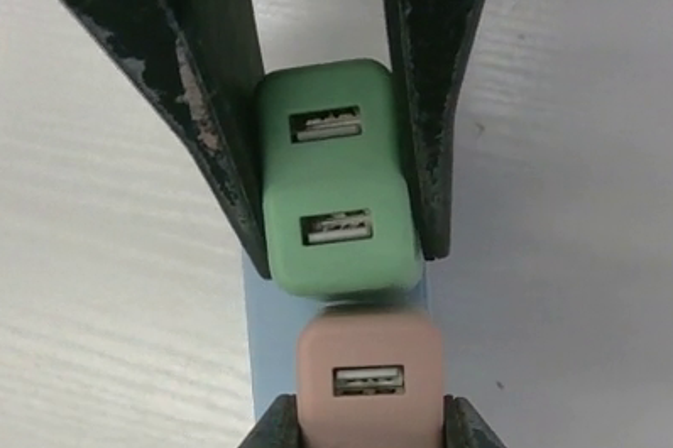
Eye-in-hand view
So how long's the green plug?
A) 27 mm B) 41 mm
B

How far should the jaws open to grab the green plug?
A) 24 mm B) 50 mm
A

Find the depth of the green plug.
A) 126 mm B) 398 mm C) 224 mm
A

